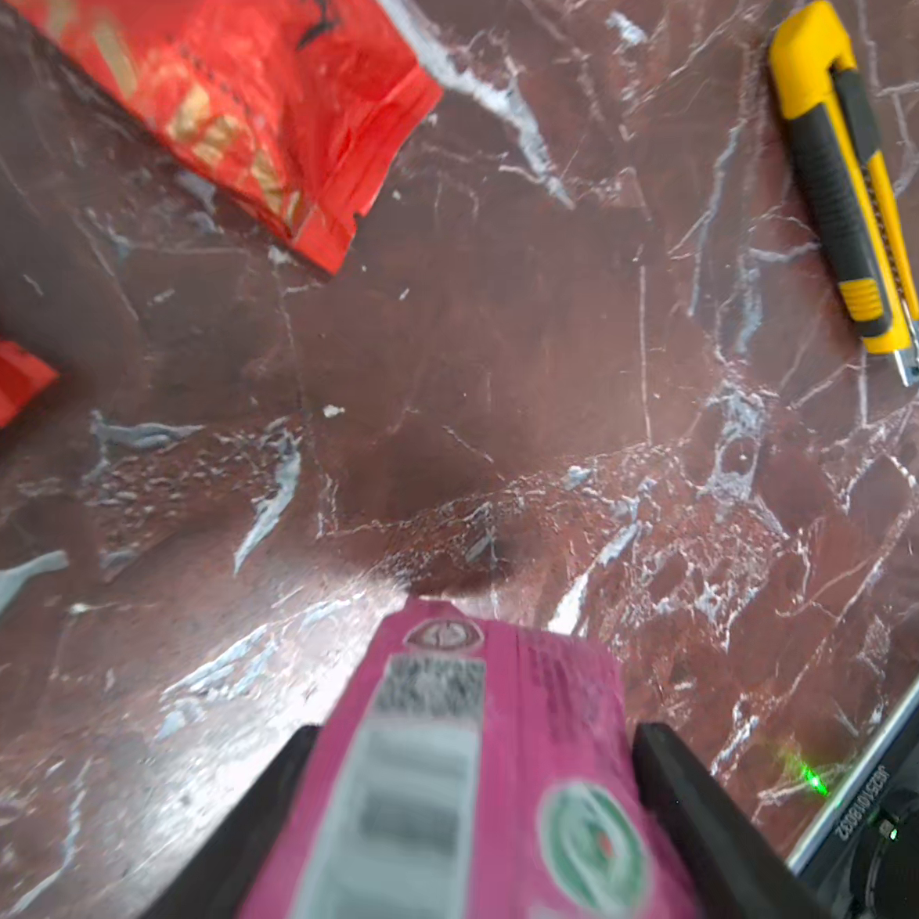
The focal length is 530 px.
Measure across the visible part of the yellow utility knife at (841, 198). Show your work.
Physical span ~ 3.4 cm
Edge pixels: (810, 207), (891, 185)
Span in pixels = sqrt((891 - 810)**2 + (207 - 185)**2) = 84 px
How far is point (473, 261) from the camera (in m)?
0.162
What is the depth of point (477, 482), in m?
0.170
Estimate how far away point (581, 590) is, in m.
0.193
